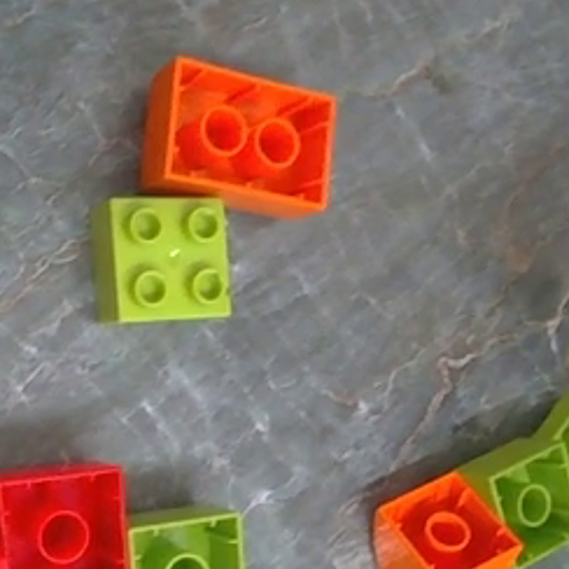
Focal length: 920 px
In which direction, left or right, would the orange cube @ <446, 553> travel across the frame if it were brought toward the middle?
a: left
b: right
a: left
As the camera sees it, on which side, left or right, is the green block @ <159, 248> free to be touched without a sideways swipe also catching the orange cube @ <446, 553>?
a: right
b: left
b: left
